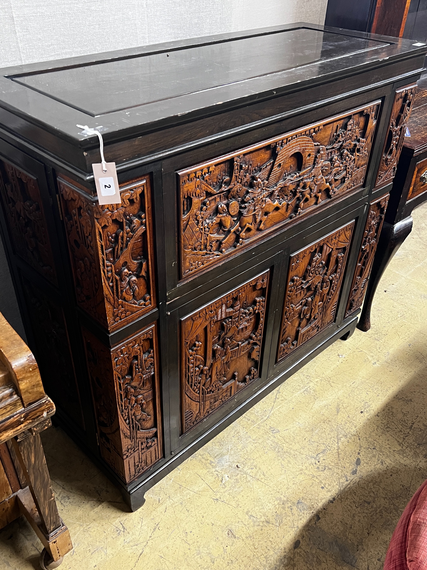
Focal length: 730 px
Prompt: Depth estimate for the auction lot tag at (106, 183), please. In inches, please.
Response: 51.5 in from the camera.

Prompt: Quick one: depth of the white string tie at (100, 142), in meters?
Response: I'd estimate 1.272 m.

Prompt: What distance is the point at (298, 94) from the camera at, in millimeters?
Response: Looks like 1575 mm.

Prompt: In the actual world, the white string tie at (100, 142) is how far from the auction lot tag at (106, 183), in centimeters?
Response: Just about 7.4 cm.

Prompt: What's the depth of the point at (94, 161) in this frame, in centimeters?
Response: Depth: 128.7 cm.

